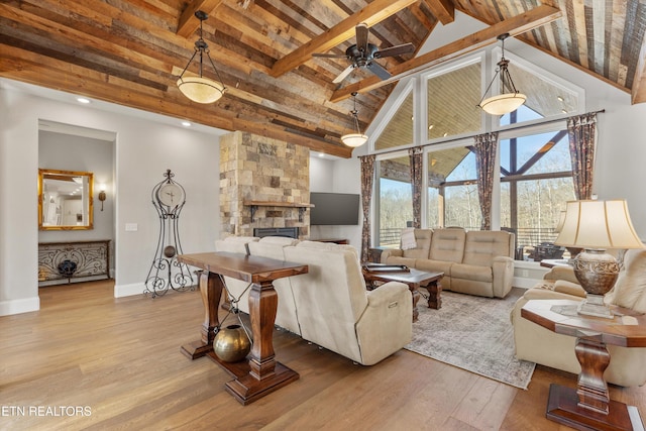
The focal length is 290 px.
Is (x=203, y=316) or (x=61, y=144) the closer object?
(x=203, y=316)

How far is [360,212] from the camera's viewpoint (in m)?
8.13

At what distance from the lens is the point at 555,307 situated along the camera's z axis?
2078mm

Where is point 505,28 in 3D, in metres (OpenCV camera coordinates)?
(2.82, -2.89, 4.53)

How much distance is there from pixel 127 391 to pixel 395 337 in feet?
7.09

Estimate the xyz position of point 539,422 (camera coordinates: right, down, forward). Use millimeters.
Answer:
(1350, 1291, 1829)

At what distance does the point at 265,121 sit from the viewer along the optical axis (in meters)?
6.32

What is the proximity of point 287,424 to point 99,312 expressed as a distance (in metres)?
3.55

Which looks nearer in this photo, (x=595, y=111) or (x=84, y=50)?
(x=84, y=50)

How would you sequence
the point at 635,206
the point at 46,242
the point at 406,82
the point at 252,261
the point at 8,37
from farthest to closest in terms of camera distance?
the point at 406,82 > the point at 46,242 > the point at 635,206 > the point at 8,37 > the point at 252,261

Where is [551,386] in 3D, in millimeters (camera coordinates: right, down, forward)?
(1683, 1255, 2158)

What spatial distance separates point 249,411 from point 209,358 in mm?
908

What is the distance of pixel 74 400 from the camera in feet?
6.79

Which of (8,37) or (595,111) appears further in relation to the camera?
(595,111)

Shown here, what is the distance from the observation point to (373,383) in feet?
7.49

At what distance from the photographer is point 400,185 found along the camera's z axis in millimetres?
7586

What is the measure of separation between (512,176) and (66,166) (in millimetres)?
8869

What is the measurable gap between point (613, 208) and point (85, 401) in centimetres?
366

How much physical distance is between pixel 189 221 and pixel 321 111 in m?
3.84

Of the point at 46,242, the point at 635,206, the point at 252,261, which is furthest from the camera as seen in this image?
the point at 46,242

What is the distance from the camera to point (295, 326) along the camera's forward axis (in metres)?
2.96

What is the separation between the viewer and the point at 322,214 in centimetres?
770

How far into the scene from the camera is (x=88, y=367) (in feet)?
8.23
